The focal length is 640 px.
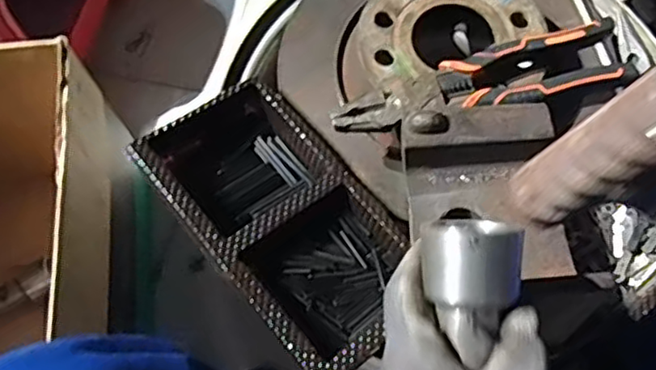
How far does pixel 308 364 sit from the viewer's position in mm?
406

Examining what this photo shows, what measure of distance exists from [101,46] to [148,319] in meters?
0.399

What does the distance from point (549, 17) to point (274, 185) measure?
0.912 ft

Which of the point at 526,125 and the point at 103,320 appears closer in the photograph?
the point at 526,125

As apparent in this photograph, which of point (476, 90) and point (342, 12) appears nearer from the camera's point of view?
point (476, 90)

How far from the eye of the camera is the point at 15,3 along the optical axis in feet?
2.964

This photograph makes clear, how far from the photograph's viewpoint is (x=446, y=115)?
0.427 meters

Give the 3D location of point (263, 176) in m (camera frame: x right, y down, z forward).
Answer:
(-0.050, -0.007, 0.502)

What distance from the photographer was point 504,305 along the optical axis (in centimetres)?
29.4

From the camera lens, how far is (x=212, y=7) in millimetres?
958

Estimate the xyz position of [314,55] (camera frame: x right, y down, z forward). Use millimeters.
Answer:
(-11, -105, 525)

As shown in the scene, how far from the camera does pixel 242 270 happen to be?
428 millimetres

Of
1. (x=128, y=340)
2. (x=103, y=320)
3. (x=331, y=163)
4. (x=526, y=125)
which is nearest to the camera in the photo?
(x=128, y=340)

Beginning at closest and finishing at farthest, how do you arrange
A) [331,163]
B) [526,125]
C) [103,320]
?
[526,125]
[331,163]
[103,320]

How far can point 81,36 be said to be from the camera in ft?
2.985

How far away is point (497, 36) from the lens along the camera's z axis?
0.490 meters

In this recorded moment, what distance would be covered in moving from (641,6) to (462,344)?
0.751 m

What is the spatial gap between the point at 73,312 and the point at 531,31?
0.441 m

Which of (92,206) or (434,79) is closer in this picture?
(434,79)

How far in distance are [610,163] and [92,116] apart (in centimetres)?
56.7

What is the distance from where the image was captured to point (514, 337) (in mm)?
283

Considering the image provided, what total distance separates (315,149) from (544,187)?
28.2cm

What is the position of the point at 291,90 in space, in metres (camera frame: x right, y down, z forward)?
(-0.028, -0.075, 0.515)
